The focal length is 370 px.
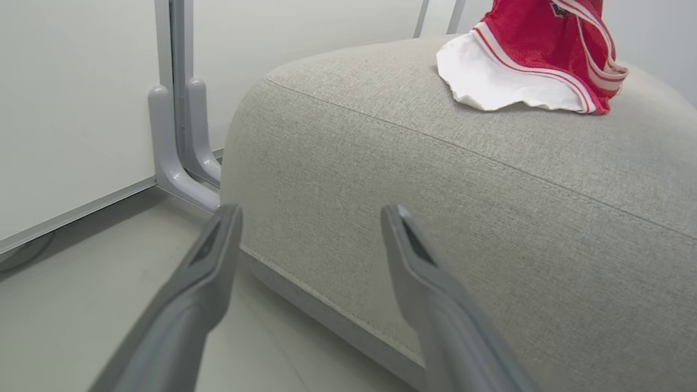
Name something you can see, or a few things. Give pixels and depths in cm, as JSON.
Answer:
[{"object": "red garment", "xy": [549, 4], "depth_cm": 38.8}, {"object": "seat", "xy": [520, 192], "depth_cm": 29.4}]

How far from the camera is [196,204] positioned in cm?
64.1

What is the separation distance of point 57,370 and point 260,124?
1.266ft

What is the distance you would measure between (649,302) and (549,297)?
0.062 meters

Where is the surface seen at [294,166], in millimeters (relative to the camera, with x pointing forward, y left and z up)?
(383, 56, 30)

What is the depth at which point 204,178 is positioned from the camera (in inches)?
28.06

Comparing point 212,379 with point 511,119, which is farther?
point 212,379

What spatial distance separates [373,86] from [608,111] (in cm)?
23.1

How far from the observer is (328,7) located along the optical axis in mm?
900

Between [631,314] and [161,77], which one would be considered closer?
[631,314]

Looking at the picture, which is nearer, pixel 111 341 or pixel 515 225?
pixel 515 225

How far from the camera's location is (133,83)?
54.5cm

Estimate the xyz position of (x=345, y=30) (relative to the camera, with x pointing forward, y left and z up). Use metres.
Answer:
(1.006, 0.008, 0.454)

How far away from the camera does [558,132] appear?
0.326m

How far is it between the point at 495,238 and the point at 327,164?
16.3 cm

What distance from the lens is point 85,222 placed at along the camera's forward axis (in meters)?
0.628

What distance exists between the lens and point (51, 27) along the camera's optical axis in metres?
0.416

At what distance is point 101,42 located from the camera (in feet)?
1.569
